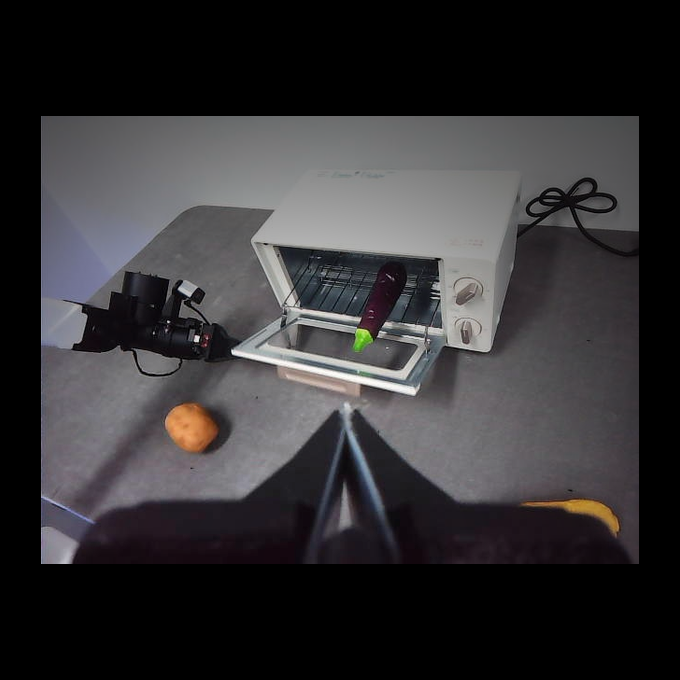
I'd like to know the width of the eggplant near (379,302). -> 3.8 cm.
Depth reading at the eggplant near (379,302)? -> 60.8 cm.
